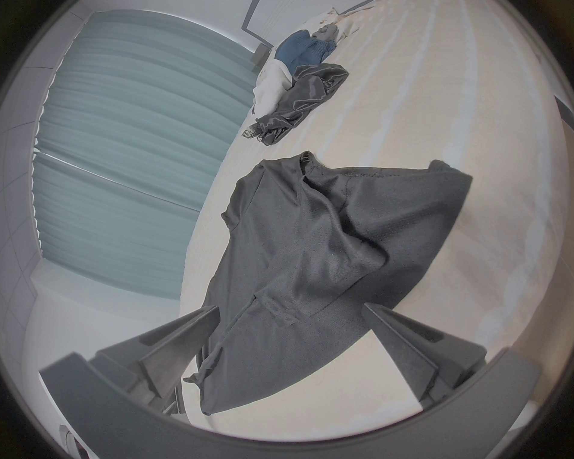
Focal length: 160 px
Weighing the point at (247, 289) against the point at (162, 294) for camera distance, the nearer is the point at (247, 289).
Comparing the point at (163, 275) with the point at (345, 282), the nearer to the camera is the point at (345, 282).
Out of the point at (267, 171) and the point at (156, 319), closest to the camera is the point at (267, 171).
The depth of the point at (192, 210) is 5.1 feet.
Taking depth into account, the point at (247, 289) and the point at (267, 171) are 0.7 feet apart.
